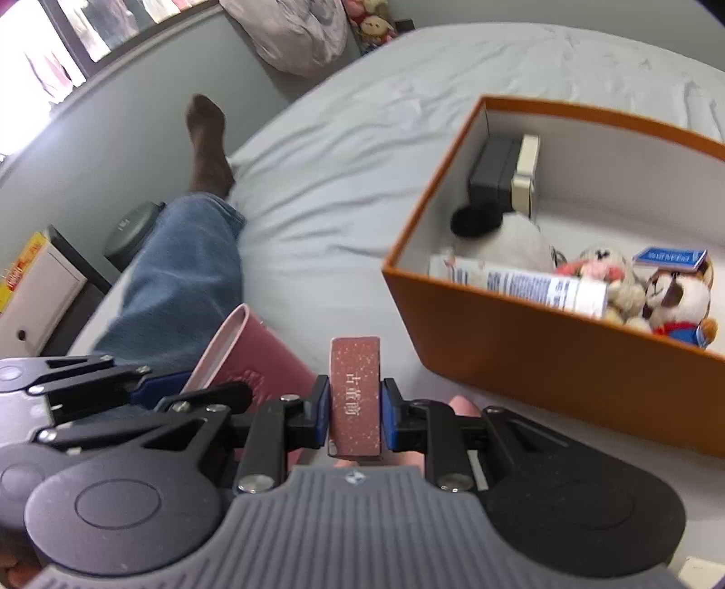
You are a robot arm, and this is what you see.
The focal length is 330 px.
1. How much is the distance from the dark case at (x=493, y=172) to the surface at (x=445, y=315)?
around 5.6 inches
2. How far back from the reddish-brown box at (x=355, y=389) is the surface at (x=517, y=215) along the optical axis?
around 2.7 inches
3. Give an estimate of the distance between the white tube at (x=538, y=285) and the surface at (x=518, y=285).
around 0.5 inches
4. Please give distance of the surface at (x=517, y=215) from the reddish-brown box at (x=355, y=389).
around 6.2 inches
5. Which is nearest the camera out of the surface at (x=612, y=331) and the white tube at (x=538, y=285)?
the surface at (x=612, y=331)
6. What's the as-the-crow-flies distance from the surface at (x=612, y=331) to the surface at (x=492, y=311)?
around 2.3 inches
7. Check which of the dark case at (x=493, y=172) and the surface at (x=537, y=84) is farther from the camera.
the surface at (x=537, y=84)
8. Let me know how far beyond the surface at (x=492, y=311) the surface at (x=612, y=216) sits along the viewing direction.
around 4.4 inches
